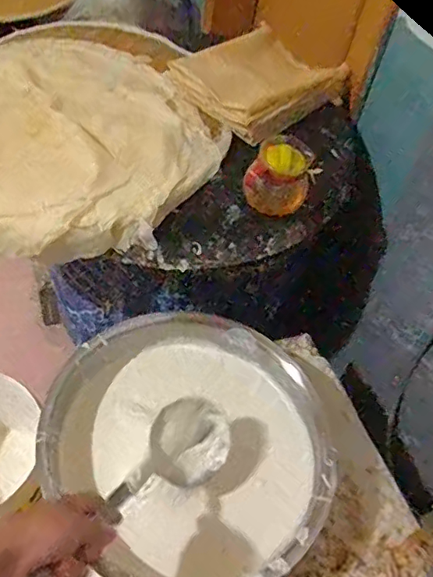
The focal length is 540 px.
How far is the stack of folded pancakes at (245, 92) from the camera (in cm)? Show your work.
Endpoints: (166, 74), (348, 68)
Actual size ≈ 33.3 cm
Size in the image = sqrt((348 - 166)^2 + (74 - 68)^2) = 182 px
Distance from the camera = focal length * actual size / size in the image = 540 * 33.3 / 182 = 98.8 cm
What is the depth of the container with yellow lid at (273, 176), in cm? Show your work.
Endpoints: (279, 135), (279, 217)
Actual size ≈ 12.2 cm
Size in the image = 217 - 135 = 82 px
Distance from the camera = focal length * actual size / size in the image = 540 * 12.2 / 82 = 80.3 cm
